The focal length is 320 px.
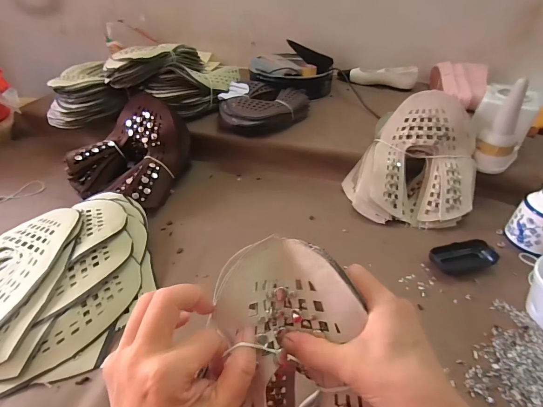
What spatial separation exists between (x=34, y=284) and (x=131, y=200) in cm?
21.1

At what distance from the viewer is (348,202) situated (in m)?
0.68

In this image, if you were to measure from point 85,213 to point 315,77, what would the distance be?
701 mm

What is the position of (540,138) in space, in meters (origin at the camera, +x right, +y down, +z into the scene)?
(0.668, -0.163, 0.784)

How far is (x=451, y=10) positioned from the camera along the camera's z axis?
1.04 m

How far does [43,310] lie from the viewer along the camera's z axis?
17.08 inches

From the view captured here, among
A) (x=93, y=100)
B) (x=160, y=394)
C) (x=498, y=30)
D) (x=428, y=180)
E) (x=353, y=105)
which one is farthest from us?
(x=498, y=30)

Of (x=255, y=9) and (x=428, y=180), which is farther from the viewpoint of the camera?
(x=255, y=9)

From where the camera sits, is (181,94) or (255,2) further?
(255,2)

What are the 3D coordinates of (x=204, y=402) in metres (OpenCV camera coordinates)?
(-0.045, 0.133, 0.211)

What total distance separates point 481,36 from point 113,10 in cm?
124.1

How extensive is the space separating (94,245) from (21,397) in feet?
0.69

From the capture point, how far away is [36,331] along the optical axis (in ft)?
1.37

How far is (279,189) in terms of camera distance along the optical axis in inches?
28.41

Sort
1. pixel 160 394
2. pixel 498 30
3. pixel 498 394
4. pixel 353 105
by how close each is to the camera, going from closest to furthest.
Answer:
1. pixel 160 394
2. pixel 498 394
3. pixel 353 105
4. pixel 498 30

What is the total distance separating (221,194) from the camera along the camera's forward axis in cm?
70.9

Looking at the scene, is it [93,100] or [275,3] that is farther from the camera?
[275,3]

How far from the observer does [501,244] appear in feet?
1.92

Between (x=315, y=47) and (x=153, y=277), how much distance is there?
3.400ft

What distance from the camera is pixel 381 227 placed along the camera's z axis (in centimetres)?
61.8

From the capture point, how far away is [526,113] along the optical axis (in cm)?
60.7

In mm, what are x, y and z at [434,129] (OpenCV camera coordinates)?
(315, -143, 611)

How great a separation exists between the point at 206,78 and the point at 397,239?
1.939 ft
